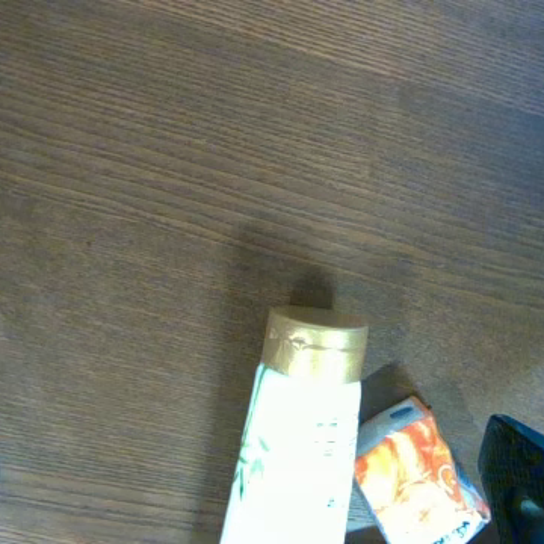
does the gold cap at (x=316, y=340) fall within 60 mm of gripper tips
No.
